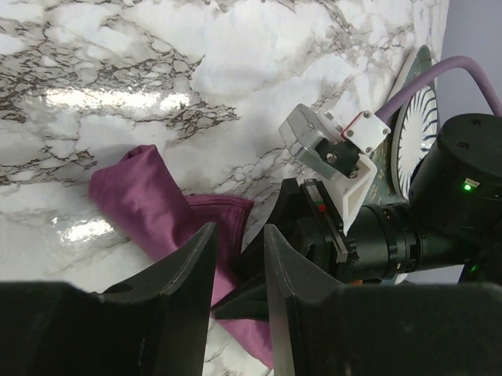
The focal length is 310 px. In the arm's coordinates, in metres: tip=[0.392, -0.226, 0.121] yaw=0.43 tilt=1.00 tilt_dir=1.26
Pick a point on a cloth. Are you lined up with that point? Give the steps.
Cloth: pixel (135, 191)
Spot straight below the gripper: (170, 207)
Error right in the image ≈ -0.021 m
Error up in the image ≈ 0.013 m
Image right, in the arm's axes = (cos(yaw), sin(yaw)) = (cos(0.43), sin(0.43)) = (0.909, 0.417)
Image up, in the arm's axes = (-sin(yaw), cos(yaw)) = (-0.417, 0.909)
Move = error right × image right + error up × image up = -0.021 × (0.909, 0.417) + 0.013 × (-0.417, 0.909) = (-0.025, 0.003) m
New position = tip + move = (0.392, -0.226) + (-0.025, 0.003) = (0.367, -0.223) m
Distance to move = √((-0.025)² + 0.003²) = 0.025 m
Lined up (within 0.02 m)? 0.025 ≥ 0.02, so no
